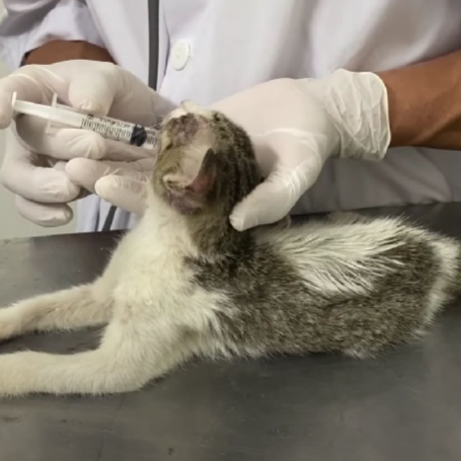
The true length of the syringe at pixel (89, 123), not its pixel size, is 3.9 inches.
The camera is separated from the syringe at pixel (89, 123) by 28.0 inches.
The breadth of the syringe at pixel (89, 123) is about 0.4 inches.
